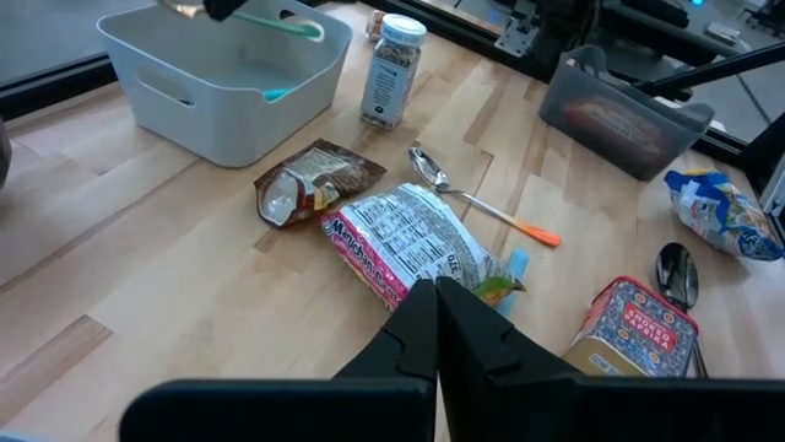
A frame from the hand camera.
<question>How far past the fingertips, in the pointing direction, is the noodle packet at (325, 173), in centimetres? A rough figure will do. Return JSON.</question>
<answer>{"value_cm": 25}</answer>
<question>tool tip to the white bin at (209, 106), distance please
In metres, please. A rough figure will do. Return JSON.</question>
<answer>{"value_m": 0.26}</answer>
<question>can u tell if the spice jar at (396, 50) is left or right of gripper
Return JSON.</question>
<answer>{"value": "left"}</answer>
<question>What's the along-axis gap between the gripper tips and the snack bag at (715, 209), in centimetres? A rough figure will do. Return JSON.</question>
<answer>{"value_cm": 28}</answer>
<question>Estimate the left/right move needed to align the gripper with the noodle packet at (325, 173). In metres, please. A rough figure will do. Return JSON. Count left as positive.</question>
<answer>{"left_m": 0.07}</answer>
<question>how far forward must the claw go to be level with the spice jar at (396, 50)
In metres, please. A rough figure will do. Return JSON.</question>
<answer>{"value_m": 0.32}</answer>
